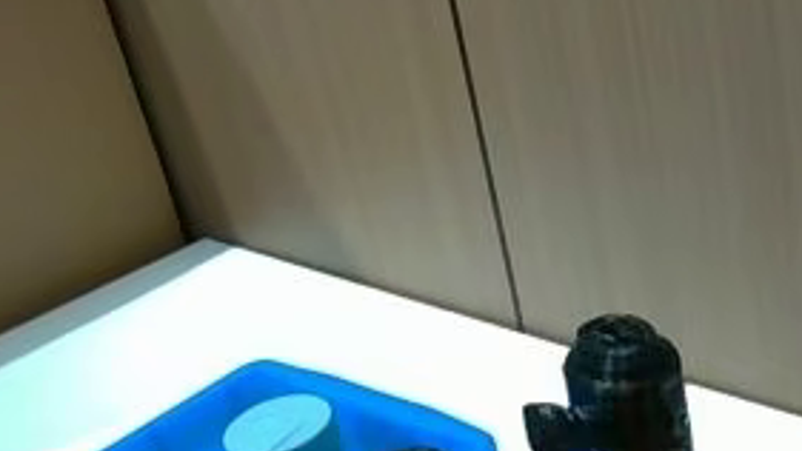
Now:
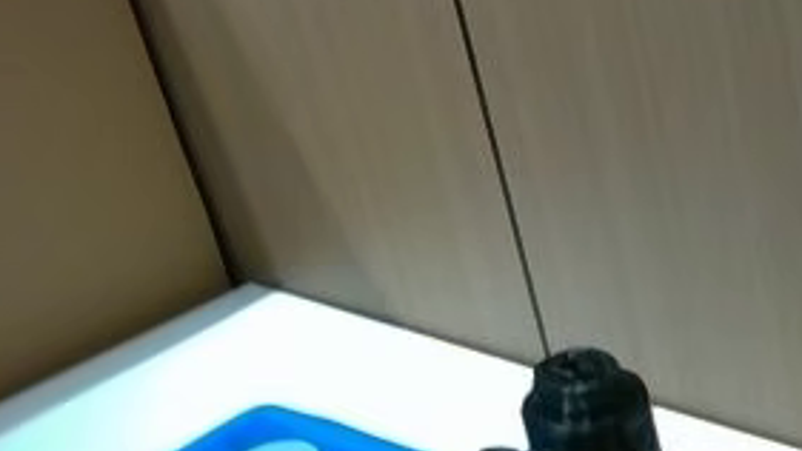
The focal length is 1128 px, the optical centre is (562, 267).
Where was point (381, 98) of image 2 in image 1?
[360, 63]
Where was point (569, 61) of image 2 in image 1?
[559, 38]
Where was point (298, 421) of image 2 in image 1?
[296, 375]
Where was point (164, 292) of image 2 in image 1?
[119, 246]
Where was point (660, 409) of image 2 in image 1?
hidden
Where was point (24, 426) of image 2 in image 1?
out of view
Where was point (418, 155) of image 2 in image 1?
[396, 120]
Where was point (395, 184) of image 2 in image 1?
[370, 147]
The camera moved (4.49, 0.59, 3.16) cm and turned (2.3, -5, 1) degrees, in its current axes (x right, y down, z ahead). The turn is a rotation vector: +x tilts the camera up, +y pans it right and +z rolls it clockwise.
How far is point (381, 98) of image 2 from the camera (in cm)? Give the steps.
In image 1: (360, 63)
Lens distortion: small
With the camera's turn undone = (360, 63) rotated by (-2.3, 5, -1) degrees = (458, 114)
Shift in x = 458 − 381 = 77 px
Pixels from centre = 458 − 562 = -104 px
Depth = (focal length × move right − pixels from centre × move ahead) / shift = (1128 × 4.49 − (-104) × 3.16) / 77 = (5064.72 − (-328.64)) / 77 = 5393.36 / 77 = 70.0 cm
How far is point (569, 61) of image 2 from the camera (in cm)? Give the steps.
In image 1: (559, 38)
Lens distortion: small
With the camera's turn undone = (559, 38) rotated by (-2.3, 5, -1) degrees = (654, 83)
Shift in x = 654 − 569 = 85 px
Pixels from centre = 654 − 562 = 92 px
Depth = (focal length × move right − pixels from centre × move ahead) / shift = (1128 × 4.49 − 92 × 3.16) / 85 = (5064.72 − 290.72) / 85 = 4774 / 85 = 56.2 cm
